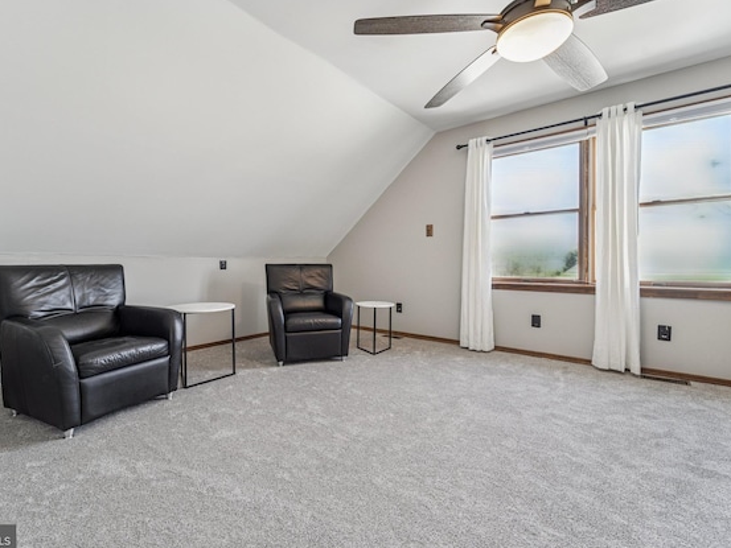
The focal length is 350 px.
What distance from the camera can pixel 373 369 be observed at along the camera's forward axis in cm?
318

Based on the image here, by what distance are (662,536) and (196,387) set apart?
2.71 metres

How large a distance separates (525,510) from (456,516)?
0.94 ft

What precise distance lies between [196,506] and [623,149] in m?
3.94

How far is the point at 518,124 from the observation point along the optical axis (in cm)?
376

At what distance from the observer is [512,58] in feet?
6.12

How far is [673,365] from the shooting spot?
10.0 ft

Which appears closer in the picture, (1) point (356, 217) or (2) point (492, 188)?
(2) point (492, 188)

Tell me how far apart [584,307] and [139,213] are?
13.7ft

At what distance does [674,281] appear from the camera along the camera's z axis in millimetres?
3099

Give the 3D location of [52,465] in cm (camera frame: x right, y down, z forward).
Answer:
(-148, 90, 156)

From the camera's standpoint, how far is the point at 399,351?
12.5ft

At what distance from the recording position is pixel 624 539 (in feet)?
4.17

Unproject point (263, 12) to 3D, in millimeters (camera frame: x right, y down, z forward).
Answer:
(-632, -1611, 2096)

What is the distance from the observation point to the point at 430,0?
2.08 metres

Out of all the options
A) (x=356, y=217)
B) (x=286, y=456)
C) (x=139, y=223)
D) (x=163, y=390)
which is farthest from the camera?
(x=356, y=217)

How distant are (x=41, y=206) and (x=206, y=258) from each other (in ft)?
5.50

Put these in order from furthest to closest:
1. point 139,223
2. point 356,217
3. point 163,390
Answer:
point 356,217 → point 139,223 → point 163,390

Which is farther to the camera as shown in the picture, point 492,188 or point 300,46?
point 492,188

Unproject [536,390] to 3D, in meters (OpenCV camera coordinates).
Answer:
(1.30, 0.89, 2.73)

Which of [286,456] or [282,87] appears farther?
[282,87]

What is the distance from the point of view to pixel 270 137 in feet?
9.78

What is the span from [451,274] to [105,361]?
3.44 m
